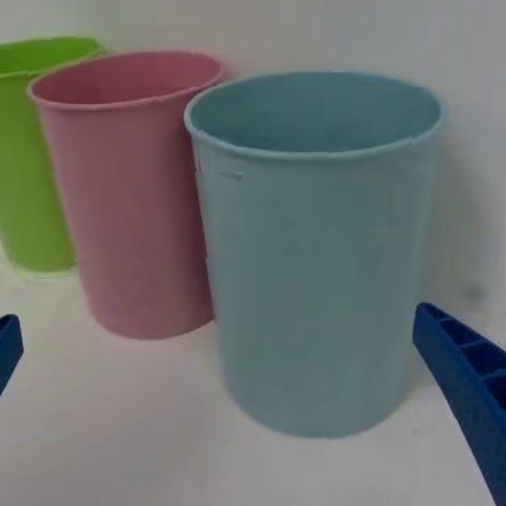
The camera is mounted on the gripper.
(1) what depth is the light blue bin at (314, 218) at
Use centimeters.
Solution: about 28.5 centimetres
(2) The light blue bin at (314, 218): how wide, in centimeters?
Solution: about 13.6 centimetres
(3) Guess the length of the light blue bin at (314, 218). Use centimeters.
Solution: about 26.4 centimetres
